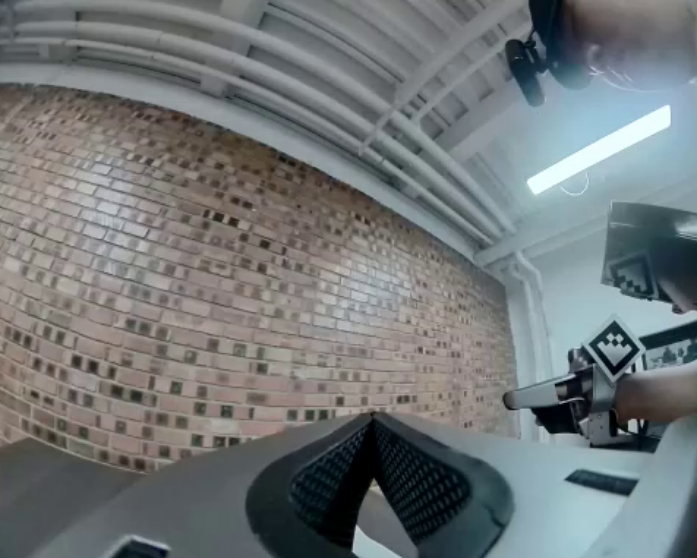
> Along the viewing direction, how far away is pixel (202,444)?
Maybe 0.62 meters.
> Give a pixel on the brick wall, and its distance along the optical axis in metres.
(201,290), 0.82 meters
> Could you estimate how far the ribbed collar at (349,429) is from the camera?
The camera can't see the ribbed collar from here.
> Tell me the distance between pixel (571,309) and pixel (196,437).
Roughly 2.94 meters.
